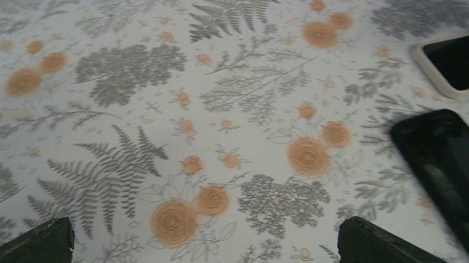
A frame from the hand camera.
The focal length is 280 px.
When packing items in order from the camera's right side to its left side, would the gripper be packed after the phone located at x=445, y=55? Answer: Yes
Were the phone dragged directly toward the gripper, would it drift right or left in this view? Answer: Left
